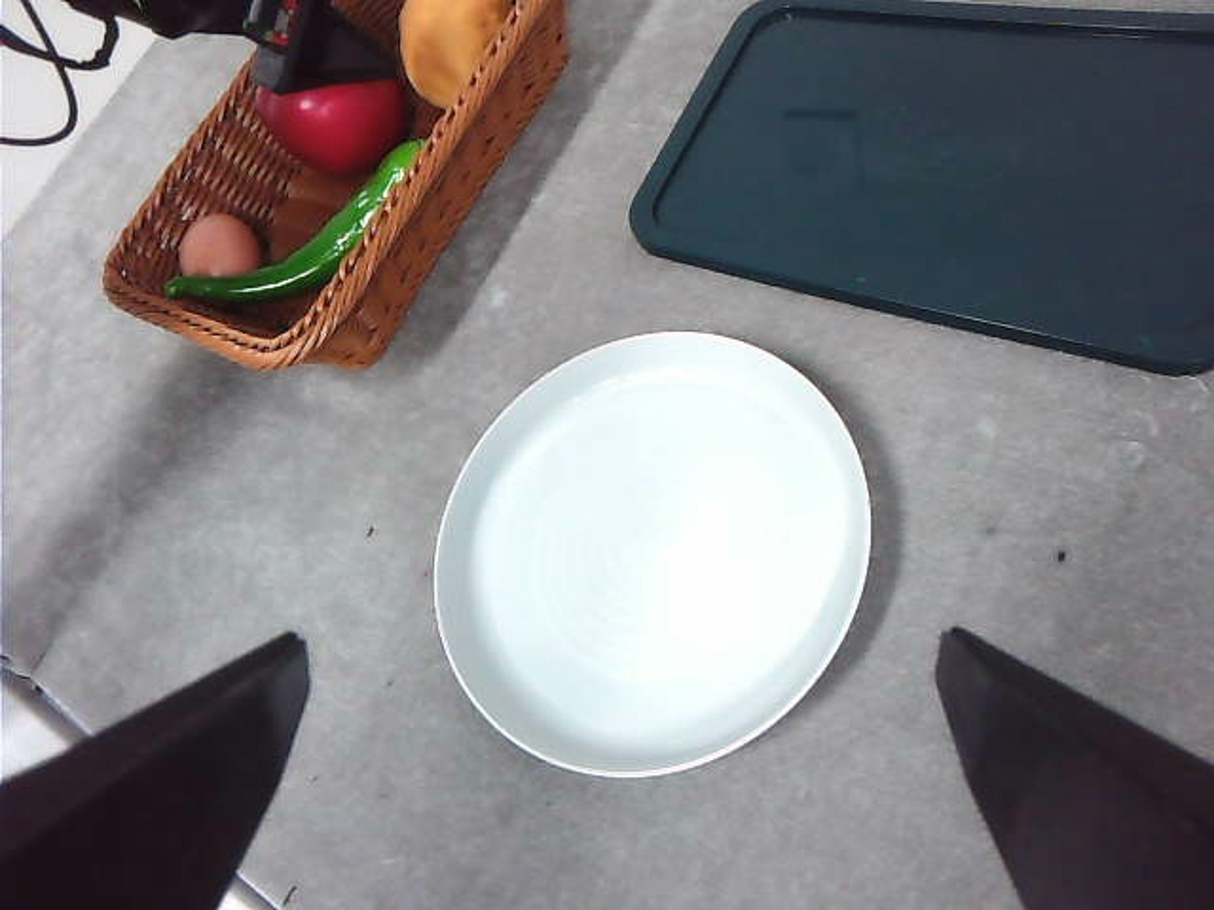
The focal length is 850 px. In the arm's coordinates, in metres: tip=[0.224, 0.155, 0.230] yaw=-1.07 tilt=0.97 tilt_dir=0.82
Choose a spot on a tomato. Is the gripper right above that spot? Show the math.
Tomato: at (338, 122)
Where the gripper would land: (879, 826)
Offset right in the image ~ -0.227 m
Offset up in the image ~ 0.362 m
Image right, in the arm's axes = (cos(yaw), sin(yaw)) = (cos(-1.07), sin(-1.07)) = (0.480, -0.877)
Image up, in the arm's axes = (-sin(yaw), cos(yaw)) = (0.877, 0.480)
Move = offset right * image right + offset up * image up = -0.227 * (0.480, -0.877) + 0.362 * (0.877, 0.480) = (0.209, 0.373) m
Target = tip + move = (0.224, 0.155) + (0.209, 0.373) = (0.433, 0.528) m
Length of the move = sqrt(0.209**2 + 0.373**2) = 0.428 m
Lined up (within 0.02 m)? 0.428 >= 0.02, so no
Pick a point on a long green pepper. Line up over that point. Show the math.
Long green pepper: at (313, 254)
Where the gripper would land: (879, 826)
Offset right in the image ~ -0.240 m
Offset up in the image ~ 0.282 m
Image right, in the arm's axes = (cos(yaw), sin(yaw)) = (cos(-1.07), sin(-1.07)) = (0.480, -0.877)
Image up, in the arm's axes = (-sin(yaw), cos(yaw)) = (0.877, 0.480)
Move = offset right * image right + offset up * image up = -0.240 * (0.480, -0.877) + 0.282 * (0.877, 0.480) = (0.132, 0.346) m
Target = tip + move = (0.224, 0.155) + (0.132, 0.346) = (0.356, 0.501) m
Length of the move = sqrt(0.132**2 + 0.346**2) = 0.370 m
Lined up before the move (within 0.02 m)? 0.370 >= 0.02, so no
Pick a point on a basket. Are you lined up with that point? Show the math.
Basket: at (427, 220)
Where the gripper would land: (879, 826)
Offset right in the image ~ -0.178 m
Offset up in the image ~ 0.293 m
Image right, in the arm's axes = (cos(yaw), sin(yaw)) = (cos(-1.07), sin(-1.07)) = (0.480, -0.877)
Image up, in the arm's axes = (-sin(yaw), cos(yaw)) = (0.877, 0.480)
Move = offset right * image right + offset up * image up = -0.178 * (0.480, -0.877) + 0.293 * (0.877, 0.480) = (0.172, 0.297) m
Target = tip + move = (0.224, 0.155) + (0.172, 0.297) = (0.396, 0.452) m
Length of the move = sqrt(0.172**2 + 0.297**2) = 0.343 m
Lined up (within 0.02 m)? 0.343 >= 0.02, so no
